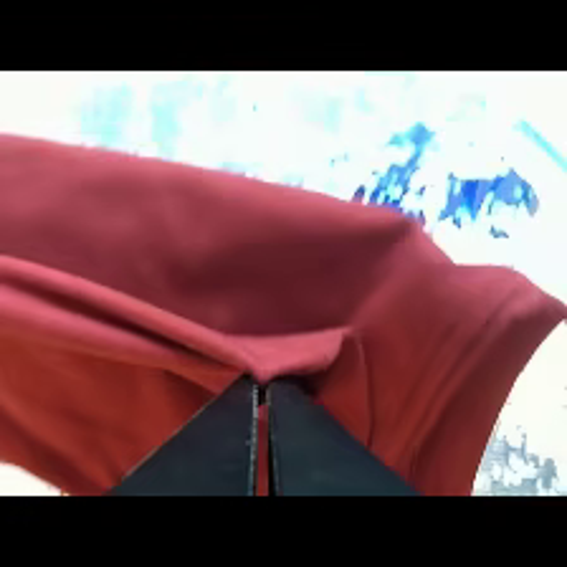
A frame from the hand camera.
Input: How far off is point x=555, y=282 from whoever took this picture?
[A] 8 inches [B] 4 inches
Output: [A]
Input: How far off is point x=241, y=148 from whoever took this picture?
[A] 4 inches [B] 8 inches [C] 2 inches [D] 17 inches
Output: [B]
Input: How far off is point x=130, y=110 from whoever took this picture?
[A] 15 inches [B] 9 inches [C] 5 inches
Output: [B]
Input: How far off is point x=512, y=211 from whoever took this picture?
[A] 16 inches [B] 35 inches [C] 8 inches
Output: [C]
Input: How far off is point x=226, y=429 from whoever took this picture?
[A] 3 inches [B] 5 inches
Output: [B]
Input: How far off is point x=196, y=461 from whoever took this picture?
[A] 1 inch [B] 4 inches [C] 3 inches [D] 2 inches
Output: [B]
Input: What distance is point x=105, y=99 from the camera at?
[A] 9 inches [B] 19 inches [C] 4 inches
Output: [A]
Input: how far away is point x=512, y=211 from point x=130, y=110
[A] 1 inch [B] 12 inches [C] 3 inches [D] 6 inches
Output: [D]
